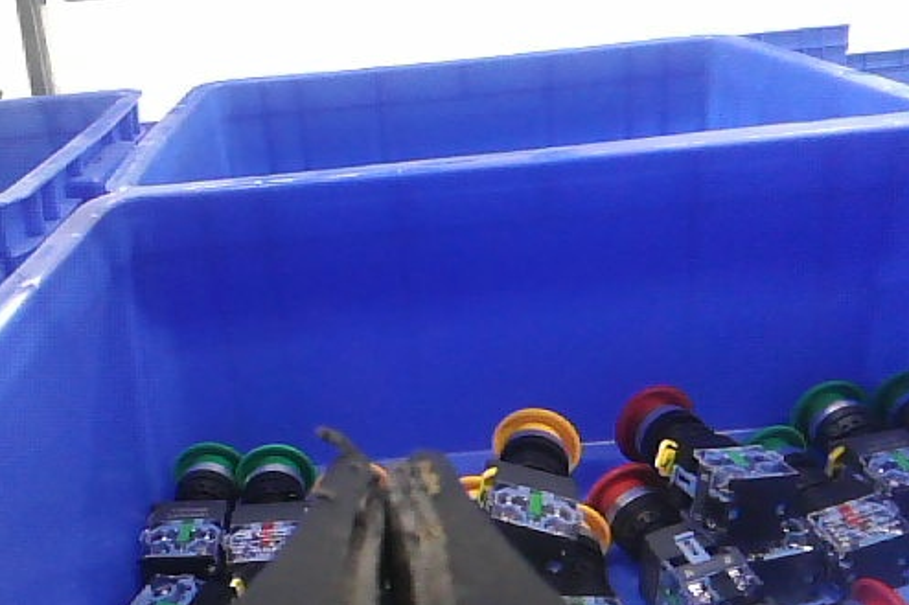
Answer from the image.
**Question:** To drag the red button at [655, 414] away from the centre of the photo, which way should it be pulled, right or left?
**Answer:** right

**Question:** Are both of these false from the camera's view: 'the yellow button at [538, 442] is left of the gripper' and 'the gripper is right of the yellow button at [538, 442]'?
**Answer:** yes

